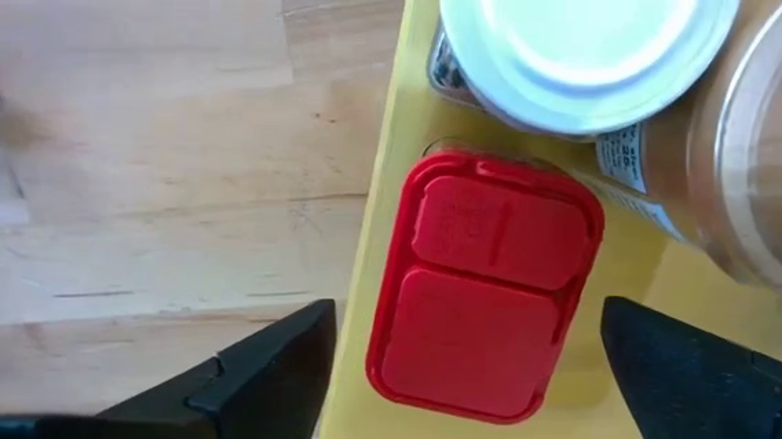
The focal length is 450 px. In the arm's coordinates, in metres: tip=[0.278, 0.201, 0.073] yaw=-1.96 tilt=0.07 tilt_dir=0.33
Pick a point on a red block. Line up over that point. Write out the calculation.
Red block: at (485, 306)
Where the gripper would land: (480, 319)
Gap right in the image: about 0.001 m
Gap up in the image: about 0.004 m
Image right, in the arm's axes = (cos(yaw), sin(yaw)) = (cos(-1.96), sin(-1.96)) = (-0.379, -0.925)
Image up, in the arm's axes = (-sin(yaw), cos(yaw)) = (0.925, -0.379)
Move = gap right * image right + gap up * image up = 0.001 * (-0.379, -0.925) + 0.004 * (0.925, -0.379) = (0.003, -0.002) m
Goal = tip + move = (0.278, 0.201) + (0.003, -0.002) = (0.281, 0.199) m
Distance to move = sqrt(0.003^2 + (-0.002)^2) = 0.004 m
Lined up before the move (within 0.02 m)? 0.004 < 0.02, so yes
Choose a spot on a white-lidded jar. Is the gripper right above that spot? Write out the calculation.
White-lidded jar: at (585, 55)
Where the gripper would land: (480, 319)
Gap right in the image: about 0.013 m
Gap up in the image: about 0.057 m
Image right, in the arm's axes = (cos(yaw), sin(yaw)) = (cos(-1.96), sin(-1.96)) = (-0.379, -0.925)
Image up, in the arm's axes = (-sin(yaw), cos(yaw)) = (0.925, -0.379)
Move = gap right * image right + gap up * image up = 0.013 * (-0.379, -0.925) + 0.057 * (0.925, -0.379) = (0.048, -0.034) m
Goal = tip + move = (0.278, 0.201) + (0.048, -0.034) = (0.326, 0.167) m
Distance to move = sqrt(0.048^2 + (-0.034)^2) = 0.059 m
Lined up (within 0.02 m)? 0.059 >= 0.02, so no
